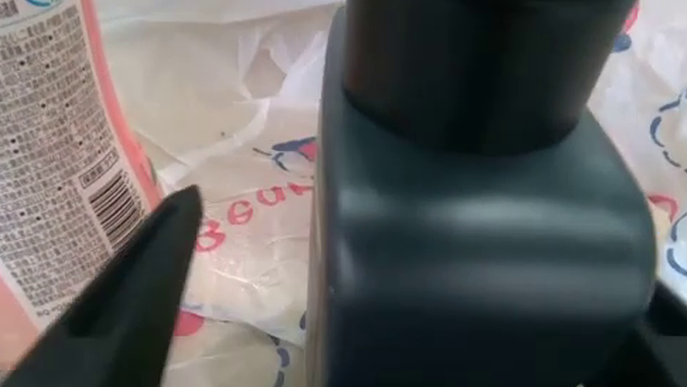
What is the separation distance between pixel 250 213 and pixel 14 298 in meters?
0.090

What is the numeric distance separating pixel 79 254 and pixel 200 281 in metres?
0.053

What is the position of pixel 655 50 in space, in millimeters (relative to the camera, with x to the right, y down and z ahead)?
(98, -45, 150)

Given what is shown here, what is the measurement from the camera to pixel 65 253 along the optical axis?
0.109 m

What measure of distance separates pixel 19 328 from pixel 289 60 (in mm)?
190

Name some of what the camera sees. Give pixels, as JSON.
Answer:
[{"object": "dark bottle", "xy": [488, 288]}]

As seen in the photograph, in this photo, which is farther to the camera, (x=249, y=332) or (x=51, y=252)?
(x=249, y=332)

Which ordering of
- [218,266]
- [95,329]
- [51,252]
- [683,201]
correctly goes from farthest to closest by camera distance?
[218,266], [683,201], [51,252], [95,329]

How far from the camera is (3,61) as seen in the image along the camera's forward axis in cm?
8.2

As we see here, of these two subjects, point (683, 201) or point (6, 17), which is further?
point (683, 201)

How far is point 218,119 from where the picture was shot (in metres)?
0.226

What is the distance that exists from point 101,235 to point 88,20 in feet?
0.167

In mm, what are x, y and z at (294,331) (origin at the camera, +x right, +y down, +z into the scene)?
(-16, 45, 150)

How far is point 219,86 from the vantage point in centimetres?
24.3

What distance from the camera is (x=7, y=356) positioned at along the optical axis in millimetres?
113

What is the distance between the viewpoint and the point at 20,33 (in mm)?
84

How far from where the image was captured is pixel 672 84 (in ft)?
0.480

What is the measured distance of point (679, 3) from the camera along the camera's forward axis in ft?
0.459
